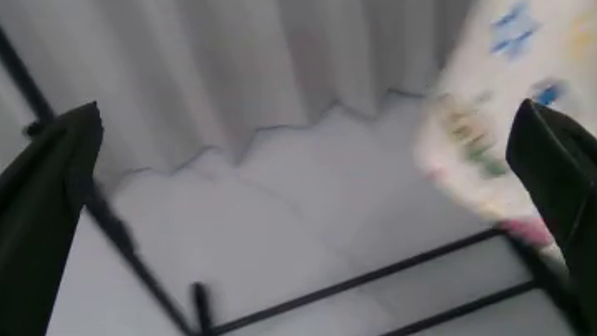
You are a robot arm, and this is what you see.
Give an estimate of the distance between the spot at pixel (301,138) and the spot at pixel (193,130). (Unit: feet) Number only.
1.0
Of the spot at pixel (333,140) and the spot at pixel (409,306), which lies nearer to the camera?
spot at pixel (409,306)
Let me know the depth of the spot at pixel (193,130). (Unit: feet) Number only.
4.9
